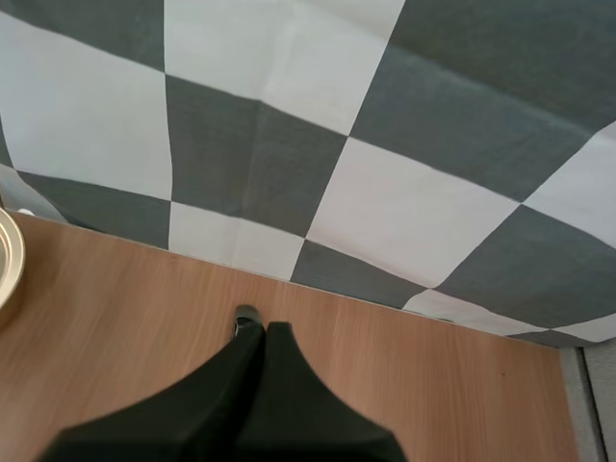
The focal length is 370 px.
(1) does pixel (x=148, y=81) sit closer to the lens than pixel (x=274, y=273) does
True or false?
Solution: true
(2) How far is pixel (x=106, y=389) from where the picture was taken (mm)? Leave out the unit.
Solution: 379
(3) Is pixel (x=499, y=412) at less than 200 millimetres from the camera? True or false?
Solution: false
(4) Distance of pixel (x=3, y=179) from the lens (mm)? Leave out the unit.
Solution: 403
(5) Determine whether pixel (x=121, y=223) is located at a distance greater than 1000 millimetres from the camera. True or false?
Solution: false
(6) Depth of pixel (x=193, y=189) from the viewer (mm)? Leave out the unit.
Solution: 399
